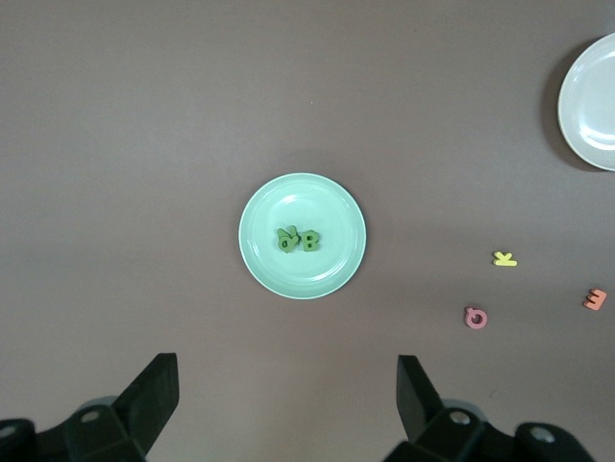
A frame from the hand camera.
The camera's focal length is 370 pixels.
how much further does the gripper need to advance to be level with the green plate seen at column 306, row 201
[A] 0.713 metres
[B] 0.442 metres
B
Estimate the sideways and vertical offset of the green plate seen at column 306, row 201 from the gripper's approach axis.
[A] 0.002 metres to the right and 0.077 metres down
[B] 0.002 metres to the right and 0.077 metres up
B
